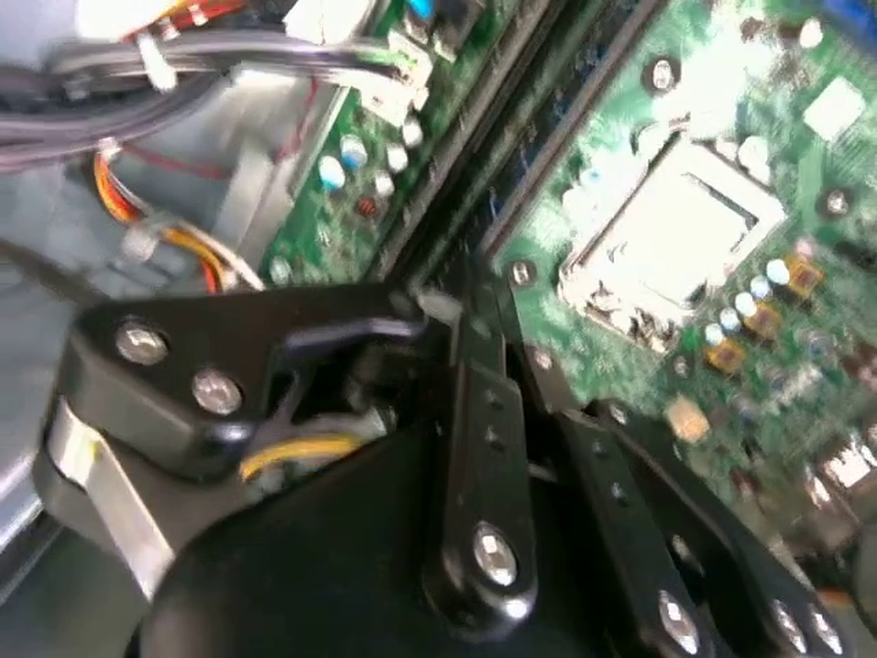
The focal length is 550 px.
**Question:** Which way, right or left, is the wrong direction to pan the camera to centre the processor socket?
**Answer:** Left

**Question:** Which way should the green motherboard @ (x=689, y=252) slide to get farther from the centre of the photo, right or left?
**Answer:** Right

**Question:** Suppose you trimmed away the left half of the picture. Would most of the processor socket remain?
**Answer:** Yes

